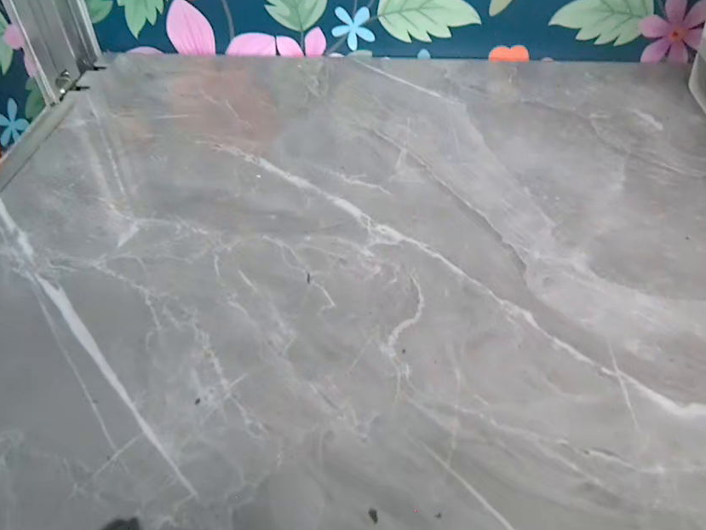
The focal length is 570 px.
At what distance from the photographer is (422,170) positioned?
0.317 meters

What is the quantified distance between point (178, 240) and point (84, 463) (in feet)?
0.354

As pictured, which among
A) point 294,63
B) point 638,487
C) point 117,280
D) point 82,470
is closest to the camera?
point 638,487

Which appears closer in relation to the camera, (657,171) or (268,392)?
(268,392)

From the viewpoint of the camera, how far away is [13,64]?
1.469ft

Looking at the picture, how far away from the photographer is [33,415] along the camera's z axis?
0.757 ft

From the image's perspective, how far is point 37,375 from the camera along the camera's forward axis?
0.797ft

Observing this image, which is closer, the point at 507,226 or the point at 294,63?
the point at 507,226

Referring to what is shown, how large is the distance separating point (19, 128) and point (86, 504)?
0.344 meters

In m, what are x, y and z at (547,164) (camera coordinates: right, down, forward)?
(0.113, -0.054, 0.315)

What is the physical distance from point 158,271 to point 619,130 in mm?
272

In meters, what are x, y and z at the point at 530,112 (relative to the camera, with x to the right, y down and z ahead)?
(0.117, -0.093, 0.354)

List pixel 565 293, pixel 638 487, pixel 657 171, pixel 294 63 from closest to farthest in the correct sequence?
pixel 638 487 < pixel 565 293 < pixel 657 171 < pixel 294 63

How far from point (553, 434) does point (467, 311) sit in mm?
61

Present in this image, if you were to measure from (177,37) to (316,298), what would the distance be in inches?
12.02

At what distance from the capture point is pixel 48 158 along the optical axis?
34.9cm

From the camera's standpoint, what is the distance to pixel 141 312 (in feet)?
0.855

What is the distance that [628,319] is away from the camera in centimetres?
23.4

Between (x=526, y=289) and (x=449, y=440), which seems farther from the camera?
(x=526, y=289)

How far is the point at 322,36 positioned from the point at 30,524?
1.176ft

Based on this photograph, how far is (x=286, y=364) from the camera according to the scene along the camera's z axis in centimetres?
23.5

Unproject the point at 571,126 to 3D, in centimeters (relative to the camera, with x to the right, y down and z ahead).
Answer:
(13.8, -8.1, 33.9)

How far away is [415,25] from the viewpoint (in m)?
0.436
